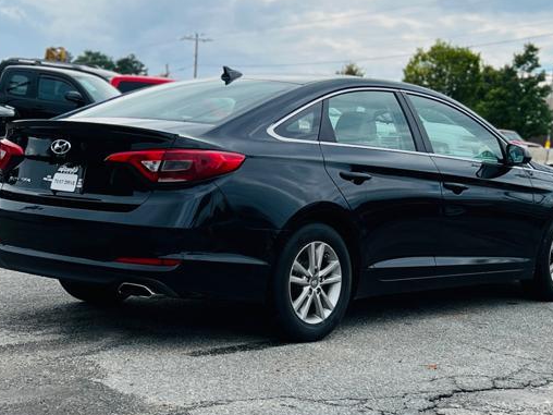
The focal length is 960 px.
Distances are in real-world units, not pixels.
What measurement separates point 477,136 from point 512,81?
7394 cm

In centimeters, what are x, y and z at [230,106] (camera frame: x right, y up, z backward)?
(-28, 61, -574)

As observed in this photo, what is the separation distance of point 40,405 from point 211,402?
0.75 metres

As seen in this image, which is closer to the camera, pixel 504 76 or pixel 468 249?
pixel 468 249

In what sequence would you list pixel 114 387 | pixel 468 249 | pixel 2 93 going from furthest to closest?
pixel 2 93 → pixel 468 249 → pixel 114 387

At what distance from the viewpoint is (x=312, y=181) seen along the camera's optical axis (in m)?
5.54

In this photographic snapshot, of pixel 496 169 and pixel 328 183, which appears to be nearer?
pixel 328 183

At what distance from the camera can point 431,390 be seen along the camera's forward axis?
4816mm

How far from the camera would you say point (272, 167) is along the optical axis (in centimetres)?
538

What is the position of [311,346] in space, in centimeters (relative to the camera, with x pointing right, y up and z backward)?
(20, -81, -557)

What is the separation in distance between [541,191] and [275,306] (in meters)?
2.97

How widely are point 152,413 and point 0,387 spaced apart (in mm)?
829

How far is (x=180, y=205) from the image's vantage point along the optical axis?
5.05m

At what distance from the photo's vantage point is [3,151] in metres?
5.82

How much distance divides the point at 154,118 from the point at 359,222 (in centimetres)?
139

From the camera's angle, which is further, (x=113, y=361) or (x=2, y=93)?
(x=2, y=93)

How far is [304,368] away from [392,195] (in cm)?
148

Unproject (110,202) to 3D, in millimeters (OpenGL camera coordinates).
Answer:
(-893, 29, -5160)

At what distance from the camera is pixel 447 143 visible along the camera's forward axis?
6.75 m

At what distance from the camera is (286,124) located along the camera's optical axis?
18.6 feet

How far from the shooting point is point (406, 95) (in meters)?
6.58

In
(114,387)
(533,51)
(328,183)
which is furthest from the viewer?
(533,51)

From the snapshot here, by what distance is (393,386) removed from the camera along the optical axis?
485 cm
